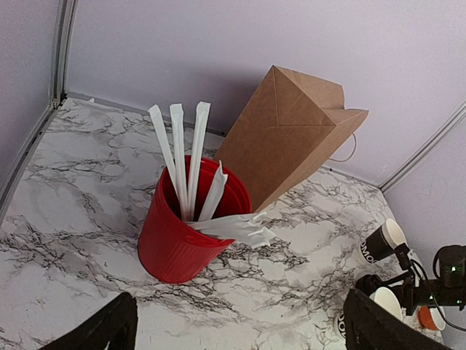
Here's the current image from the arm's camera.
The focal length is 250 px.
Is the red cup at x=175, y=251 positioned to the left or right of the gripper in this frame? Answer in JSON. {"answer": "left"}
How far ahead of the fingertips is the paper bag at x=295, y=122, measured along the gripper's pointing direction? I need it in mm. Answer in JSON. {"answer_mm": 247}
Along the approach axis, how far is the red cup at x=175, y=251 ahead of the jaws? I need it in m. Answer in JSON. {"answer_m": 0.134}
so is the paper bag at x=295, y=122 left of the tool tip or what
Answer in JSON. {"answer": false}
